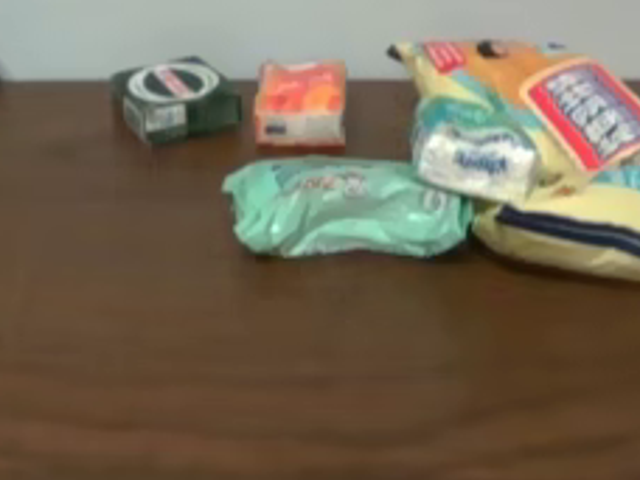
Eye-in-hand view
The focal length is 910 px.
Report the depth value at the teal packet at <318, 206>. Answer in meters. approx. 0.412 m
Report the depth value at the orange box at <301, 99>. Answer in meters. approx. 0.502 m
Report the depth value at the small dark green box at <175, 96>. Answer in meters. approx. 0.524 m
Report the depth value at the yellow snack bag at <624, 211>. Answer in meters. approx. 0.374 m
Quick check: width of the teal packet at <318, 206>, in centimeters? approx. 4.1 cm
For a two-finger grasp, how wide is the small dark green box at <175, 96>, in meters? approx. 0.065 m
